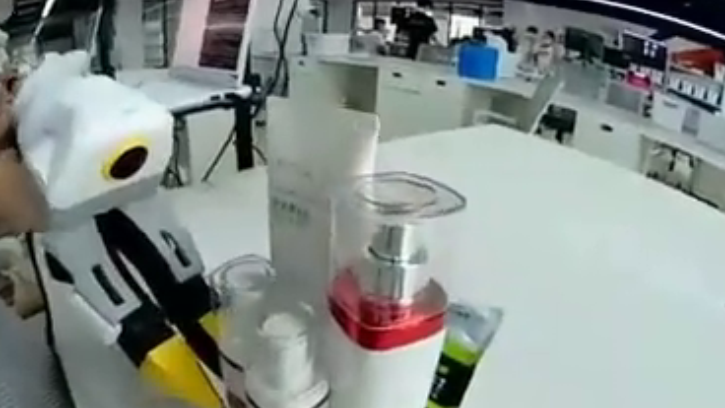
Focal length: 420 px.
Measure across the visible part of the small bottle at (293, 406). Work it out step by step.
Physical size ≈ 3.2 cm
Edge pixels: (249, 406), (328, 406)
Size in pixels = 328 - 249 = 79 px
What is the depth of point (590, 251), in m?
0.45
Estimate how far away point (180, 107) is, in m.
0.54
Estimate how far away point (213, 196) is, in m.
0.56
